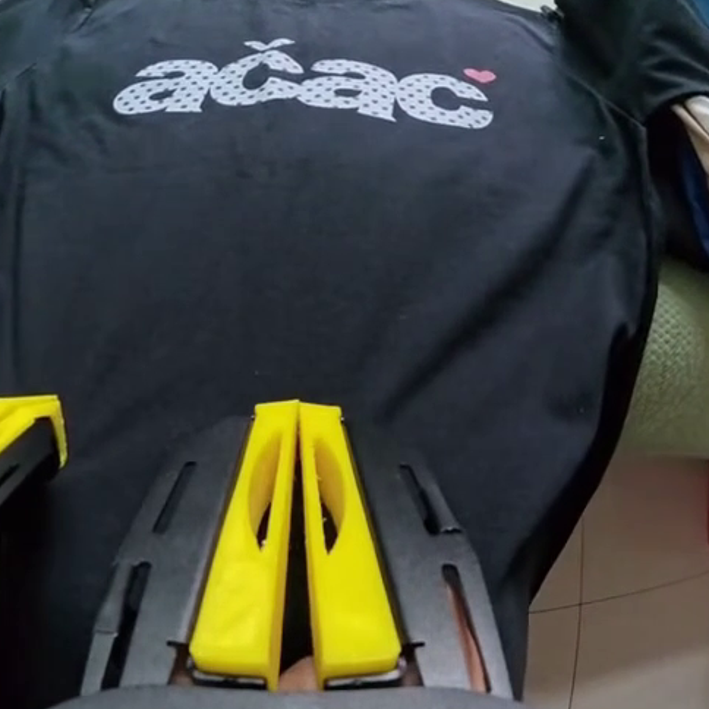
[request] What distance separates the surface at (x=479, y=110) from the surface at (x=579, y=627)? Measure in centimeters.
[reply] Around 86.6 cm
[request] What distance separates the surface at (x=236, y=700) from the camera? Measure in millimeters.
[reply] Around 40 mm
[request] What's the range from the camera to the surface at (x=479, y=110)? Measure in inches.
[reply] Around 12.9 in
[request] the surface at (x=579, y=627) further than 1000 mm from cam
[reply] Nope
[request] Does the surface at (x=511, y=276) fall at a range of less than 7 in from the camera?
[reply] Nope
